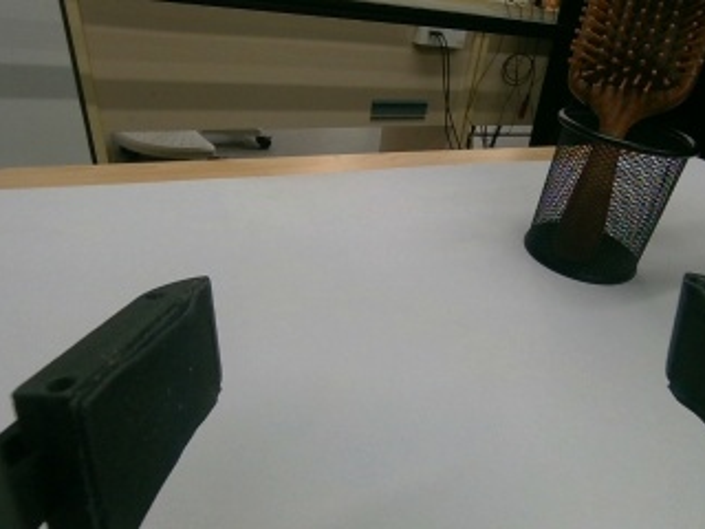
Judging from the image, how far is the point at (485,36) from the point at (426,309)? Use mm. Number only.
1513
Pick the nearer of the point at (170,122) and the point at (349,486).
point at (349,486)
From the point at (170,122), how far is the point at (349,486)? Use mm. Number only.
1371
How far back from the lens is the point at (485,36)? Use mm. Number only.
1518
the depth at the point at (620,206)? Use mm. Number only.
287
